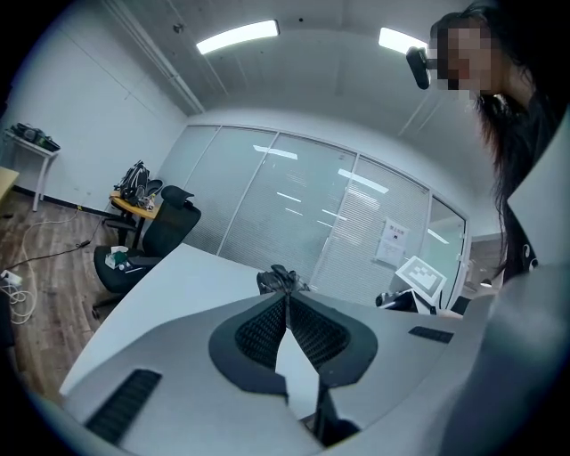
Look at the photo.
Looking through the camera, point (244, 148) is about 5 feet away.
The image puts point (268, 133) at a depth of 5 feet.
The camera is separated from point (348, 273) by 4 feet.
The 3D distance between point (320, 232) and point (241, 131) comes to 6 feet.
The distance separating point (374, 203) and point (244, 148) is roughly 6 feet.
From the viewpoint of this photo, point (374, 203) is 4 feet away.
